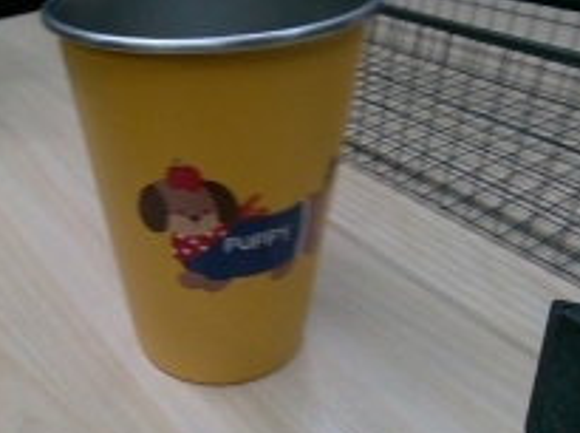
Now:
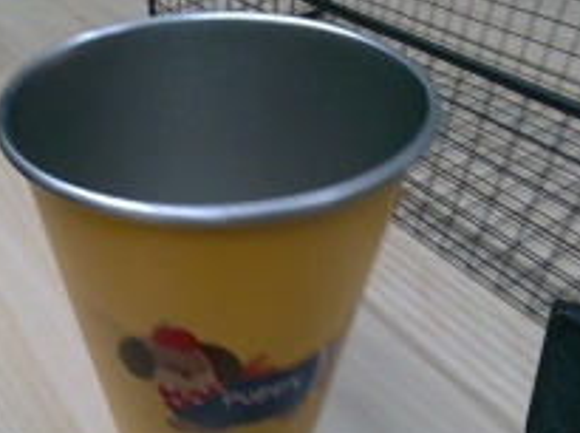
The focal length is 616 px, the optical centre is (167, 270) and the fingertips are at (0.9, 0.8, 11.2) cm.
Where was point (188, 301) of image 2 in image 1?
[194, 138]
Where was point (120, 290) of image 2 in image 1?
[140, 139]
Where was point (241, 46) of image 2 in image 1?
out of view
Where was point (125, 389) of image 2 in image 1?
[142, 249]
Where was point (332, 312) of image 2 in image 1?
[311, 156]
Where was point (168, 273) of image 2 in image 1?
[178, 111]
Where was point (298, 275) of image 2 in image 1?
[280, 109]
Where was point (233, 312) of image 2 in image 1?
[230, 146]
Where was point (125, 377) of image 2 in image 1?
[143, 234]
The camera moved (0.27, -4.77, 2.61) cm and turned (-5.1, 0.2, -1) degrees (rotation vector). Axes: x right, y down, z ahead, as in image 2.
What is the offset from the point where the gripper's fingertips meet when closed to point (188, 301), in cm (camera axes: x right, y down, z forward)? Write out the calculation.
Match in image 1: (194, 138)
Lens distortion: small
Corrected for the turn = (194, 138) rotated by (5.1, -0.2, 1) degrees = (195, 80)
Disparity in y = 80 - 301 = -221 px
Pixels from centre = 80 - 270 = -190 px
Depth = (focal length * move down - pixels from centre * move ahead) / disparity = (616 * (-4.77) - (-190) * 2.61) / (-221) = (-2938.32 - (-495.9)) / (-221) = -2442.42 / (-221) = 11.1 cm
Right of the camera = (x - centre x) * depth / focal length = (188 - 167) * 11.1 / 616 = 0.4 cm
Down from the camera = (y - centre y) * depth / focal length = (301 - 270) * 11.1 / 616 = 0.6 cm
Offset = (right, down, depth) - fingertips = (0.4, 0.6, 11.1) - (0.9, 0.8, 11.2) = (-0.5, -0.2, -0.1) cm
Between the fingers? yes
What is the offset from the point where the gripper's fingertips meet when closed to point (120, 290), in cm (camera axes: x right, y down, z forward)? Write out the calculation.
Match in image 1: (140, 139)
Lens distortion: small
Corrected for the turn = (140, 139) rotated by (5.1, -0.2, 1) degrees = (140, 80)
Disparity in y = 80 - 290 = -210 px
Pixels from centre = 80 - 270 = -190 px
Depth = (focal length * move down - pixels from centre * move ahead) / disparity = (616 * (-4.77) - (-190) * 2.61) / (-210) = (-2938.32 - (-495.9)) / (-210) = -2442.42 / (-210) = 11.6 cm
Right of the camera = (x - centre x) * depth / focal length = (120 - 167) * 11.6 / 616 = -0.9 cm
Down from the camera = (y - centre y) * depth / focal length = (290 - 270) * 11.6 / 616 = 0.4 cm
Offset = (right, down, depth) - fingertips = (-0.9, 0.4, 11.6) - (0.9, 0.8, 11.2) = (-1.8, -0.4, 0.4) cm
Between the fingers? yes
